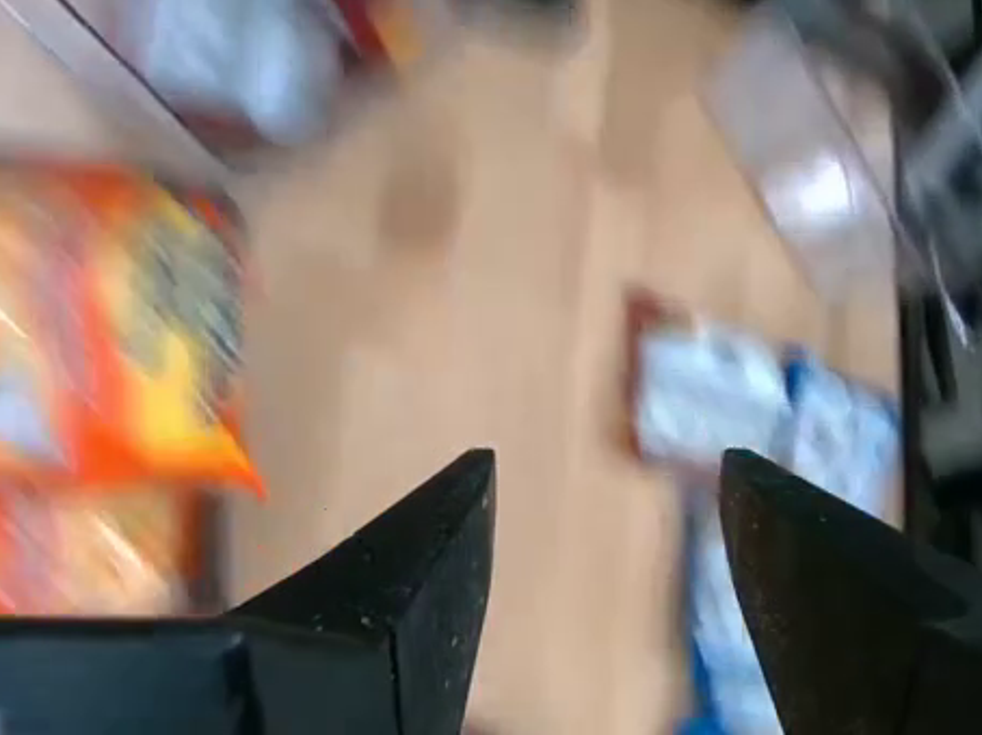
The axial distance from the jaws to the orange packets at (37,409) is 102 millimeters.
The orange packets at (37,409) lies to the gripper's left.
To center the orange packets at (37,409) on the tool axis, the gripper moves 168 millimeters left and 36 millimeters down.
